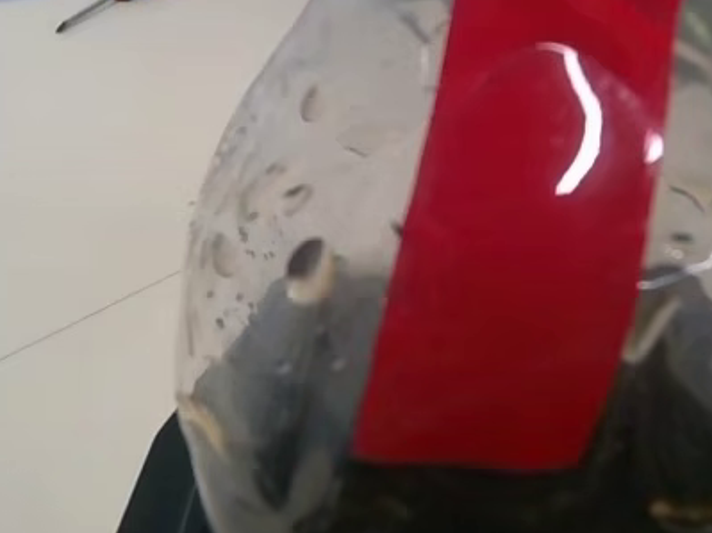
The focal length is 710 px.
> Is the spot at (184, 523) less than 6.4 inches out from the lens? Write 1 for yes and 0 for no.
1
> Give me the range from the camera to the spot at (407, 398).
Roughly 6.6 centimeters
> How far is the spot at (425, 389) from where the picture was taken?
Roughly 6.6 centimeters
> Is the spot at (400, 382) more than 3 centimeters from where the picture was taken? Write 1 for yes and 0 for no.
1
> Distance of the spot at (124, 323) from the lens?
Roughly 27.6 centimeters
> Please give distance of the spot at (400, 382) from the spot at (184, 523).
Roughly 2.3 centimeters
